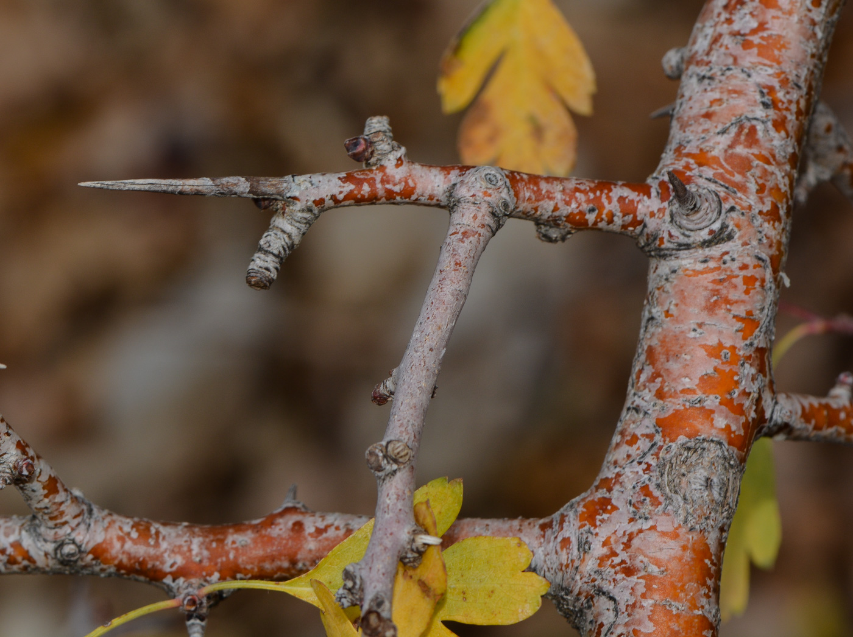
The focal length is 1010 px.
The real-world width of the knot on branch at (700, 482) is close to 0.5 inches.
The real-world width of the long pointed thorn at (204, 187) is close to 0.1 inches.
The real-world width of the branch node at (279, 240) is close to 0.2 inches.
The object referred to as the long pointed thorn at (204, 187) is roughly 1.2 inches long.
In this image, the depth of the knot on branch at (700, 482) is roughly 6.0 inches.
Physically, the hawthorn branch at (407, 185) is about 3.5 inches in length.
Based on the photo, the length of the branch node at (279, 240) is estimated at 0.6 inches.
